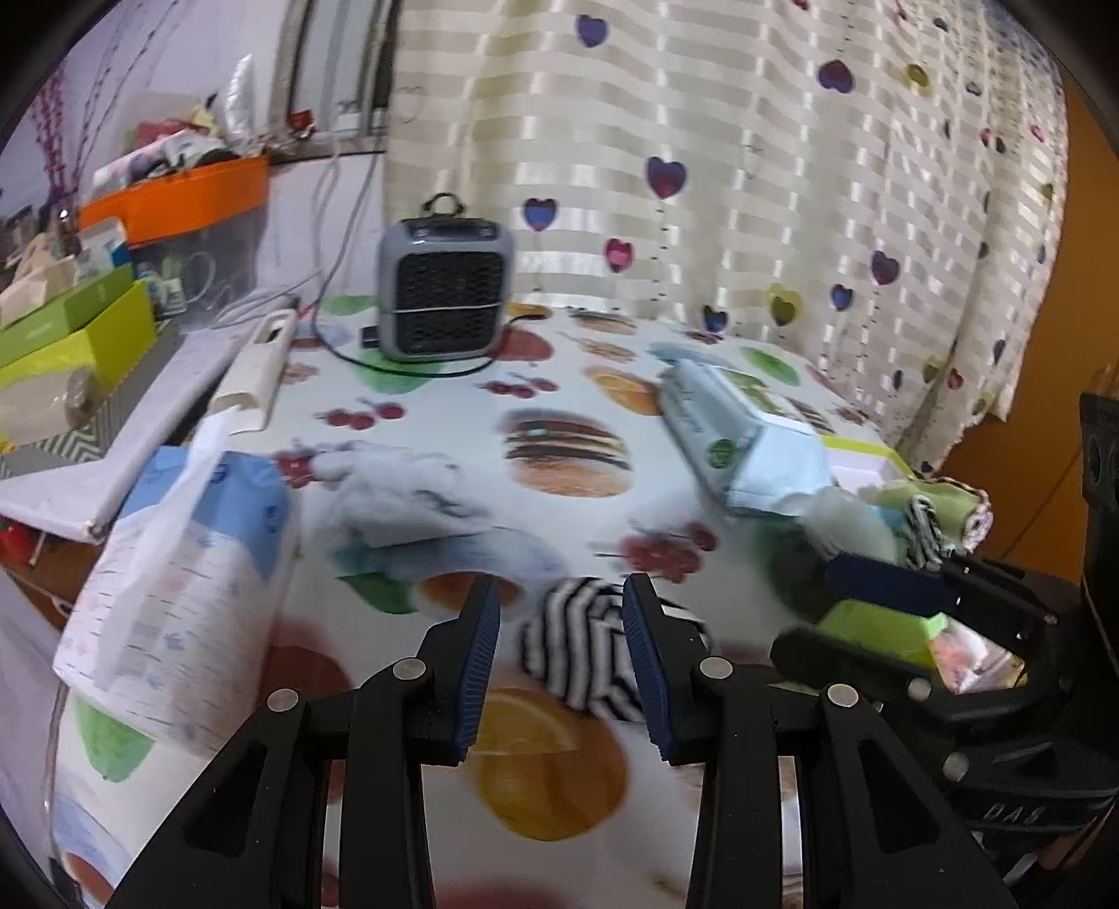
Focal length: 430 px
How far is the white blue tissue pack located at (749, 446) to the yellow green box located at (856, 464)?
about 8 in

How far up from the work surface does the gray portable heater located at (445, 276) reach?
about 5 in

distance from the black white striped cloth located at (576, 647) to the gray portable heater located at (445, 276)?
about 11 in

